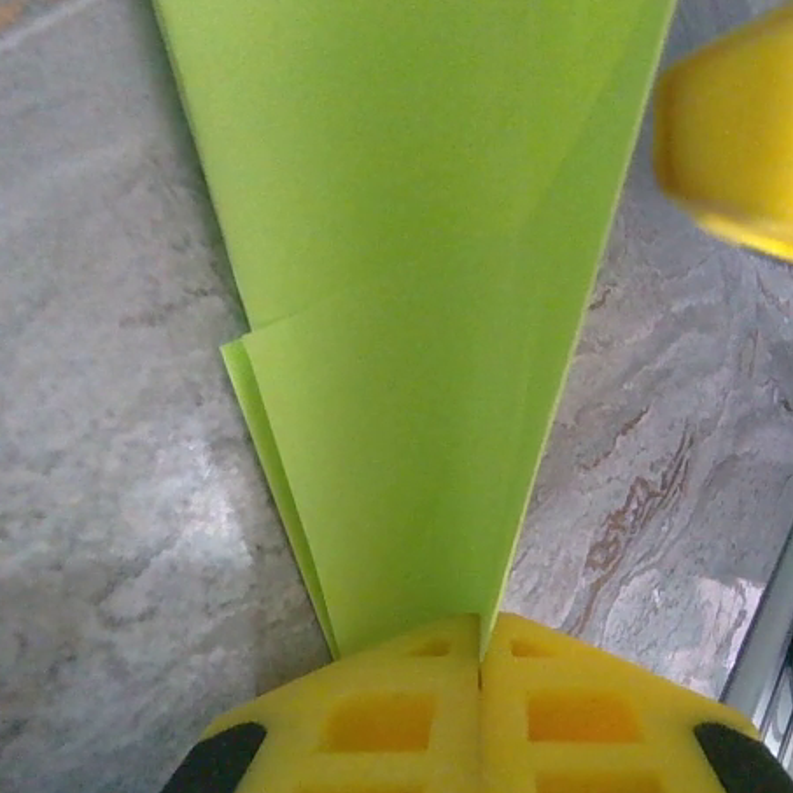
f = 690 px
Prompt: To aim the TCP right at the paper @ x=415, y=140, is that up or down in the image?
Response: up

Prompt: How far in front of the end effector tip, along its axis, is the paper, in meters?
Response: about 0.02 metres

